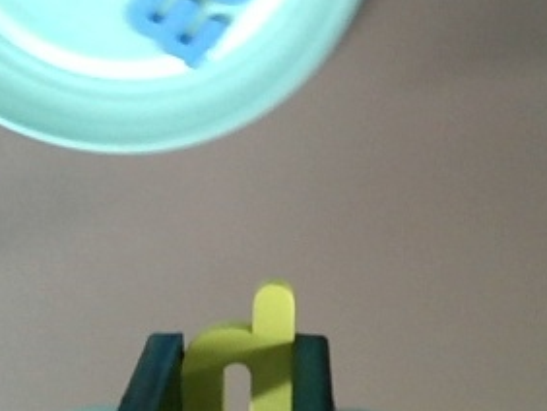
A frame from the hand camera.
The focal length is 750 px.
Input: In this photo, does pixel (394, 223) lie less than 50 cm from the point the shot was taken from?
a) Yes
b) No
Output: a) Yes
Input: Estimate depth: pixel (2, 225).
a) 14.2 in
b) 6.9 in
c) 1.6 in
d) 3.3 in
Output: a) 14.2 in
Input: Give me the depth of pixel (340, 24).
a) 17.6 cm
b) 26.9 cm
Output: b) 26.9 cm
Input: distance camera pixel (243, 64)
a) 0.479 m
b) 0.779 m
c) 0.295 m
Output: c) 0.295 m
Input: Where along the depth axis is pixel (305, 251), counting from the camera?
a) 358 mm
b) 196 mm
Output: a) 358 mm
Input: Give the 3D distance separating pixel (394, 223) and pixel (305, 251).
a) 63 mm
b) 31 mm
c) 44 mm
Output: c) 44 mm
